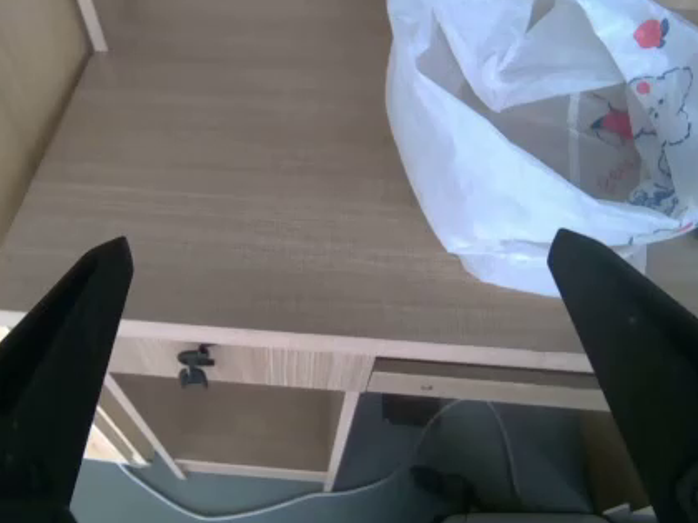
### farther from camera: the surface at [132, 92] or the surface at [522, 153]?
The surface at [132, 92] is further away.

### Camera distance of the surface at [399, 10]?
Roughly 40.1 cm from the viewpoint.

### Please report the distance between the lens and the surface at [429, 178].
Approximately 40.2 cm.

### Give the depth of the surface at [211, 495] relative to the camera.
Depth: 97.4 cm.

